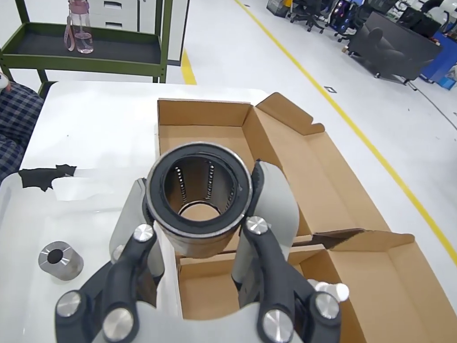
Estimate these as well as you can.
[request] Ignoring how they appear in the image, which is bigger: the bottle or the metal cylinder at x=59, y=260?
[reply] the bottle
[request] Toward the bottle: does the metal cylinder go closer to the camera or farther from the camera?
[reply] farther
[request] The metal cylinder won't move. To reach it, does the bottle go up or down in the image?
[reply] down
